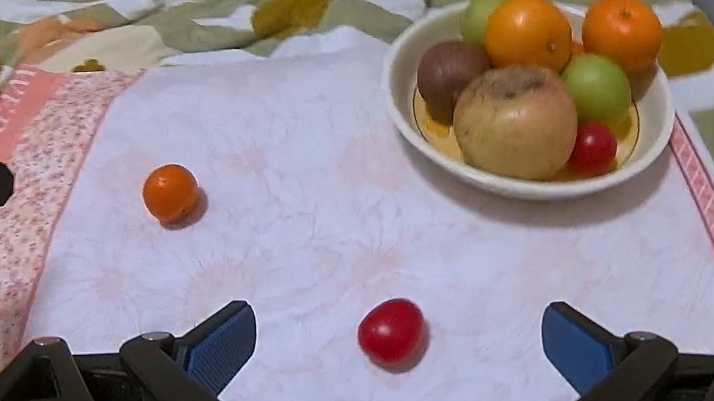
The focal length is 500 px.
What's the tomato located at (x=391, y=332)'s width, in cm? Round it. About 3 centimetres
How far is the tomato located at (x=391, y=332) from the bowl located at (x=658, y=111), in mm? About 228 millimetres
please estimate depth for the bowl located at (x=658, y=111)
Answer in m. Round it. About 0.30 metres
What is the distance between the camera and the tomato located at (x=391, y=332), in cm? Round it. About 23 centimetres
